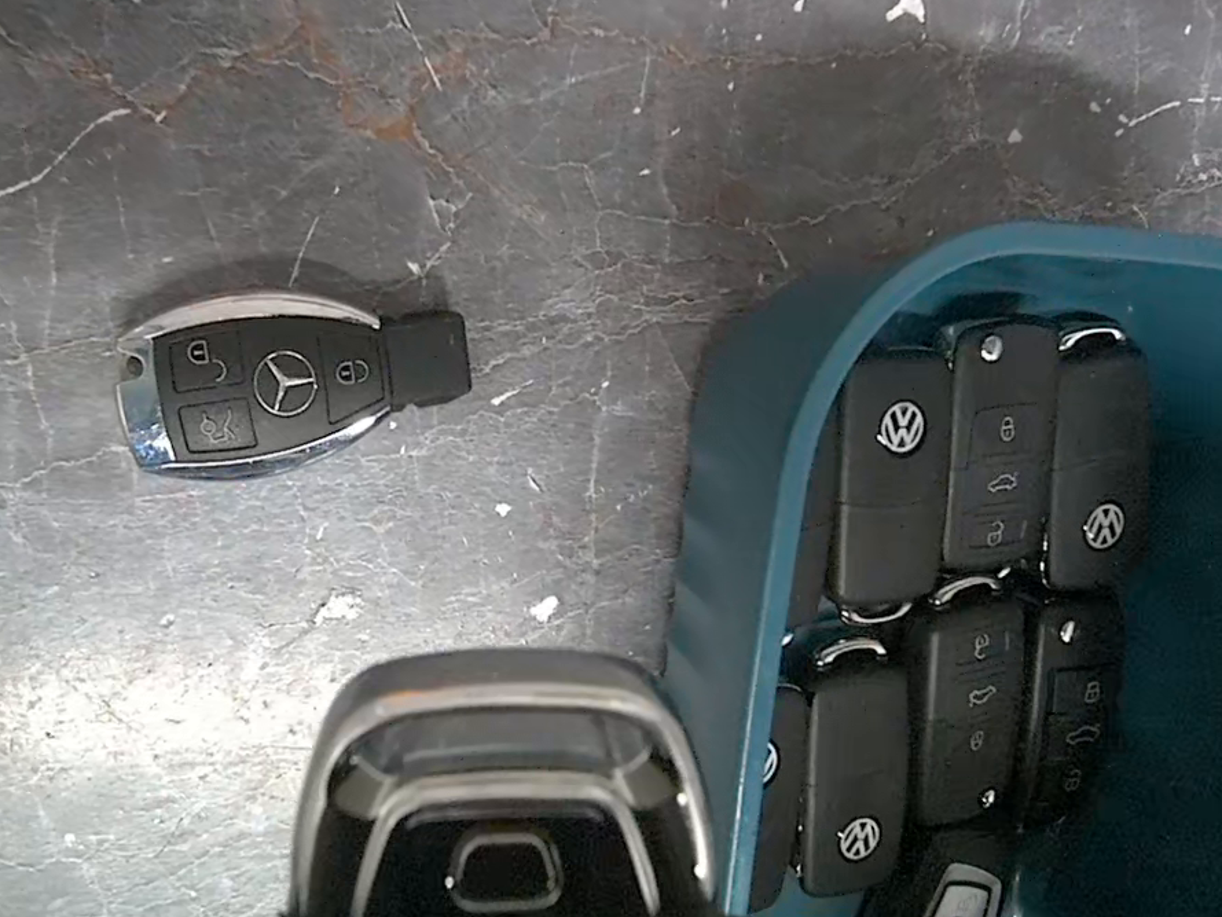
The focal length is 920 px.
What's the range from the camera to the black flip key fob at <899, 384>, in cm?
approx. 23.0 cm
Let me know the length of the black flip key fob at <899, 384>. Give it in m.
approx. 0.062 m
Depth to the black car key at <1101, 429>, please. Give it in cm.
approx. 25.0 cm
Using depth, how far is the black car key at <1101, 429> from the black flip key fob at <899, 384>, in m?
approx. 0.067 m
